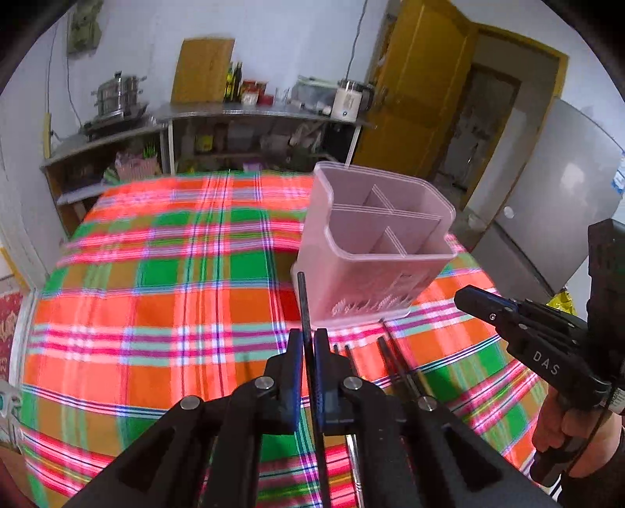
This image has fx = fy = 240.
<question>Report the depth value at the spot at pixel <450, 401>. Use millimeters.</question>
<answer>Roughly 215 millimeters.</answer>
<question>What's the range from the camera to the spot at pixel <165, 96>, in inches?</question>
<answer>Roughly 37.4 inches.</answer>
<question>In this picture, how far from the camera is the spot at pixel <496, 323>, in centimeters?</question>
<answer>Roughly 13.4 centimeters.</answer>
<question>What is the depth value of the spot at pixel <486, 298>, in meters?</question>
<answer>Roughly 0.147 meters.</answer>
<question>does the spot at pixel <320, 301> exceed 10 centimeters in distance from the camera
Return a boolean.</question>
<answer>True</answer>
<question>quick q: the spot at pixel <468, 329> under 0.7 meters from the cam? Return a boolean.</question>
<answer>True</answer>
